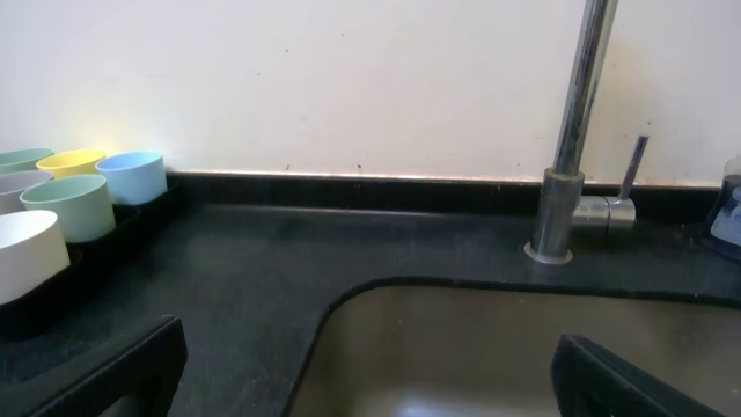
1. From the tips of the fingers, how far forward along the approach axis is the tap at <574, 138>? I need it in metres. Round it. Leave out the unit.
0.30
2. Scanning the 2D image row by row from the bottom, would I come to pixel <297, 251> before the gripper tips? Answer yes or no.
no
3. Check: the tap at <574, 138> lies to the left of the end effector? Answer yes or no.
no
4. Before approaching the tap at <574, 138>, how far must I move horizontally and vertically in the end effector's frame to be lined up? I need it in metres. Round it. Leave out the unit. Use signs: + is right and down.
(0.20, 0.04)
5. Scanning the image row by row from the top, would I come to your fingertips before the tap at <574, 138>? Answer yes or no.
no
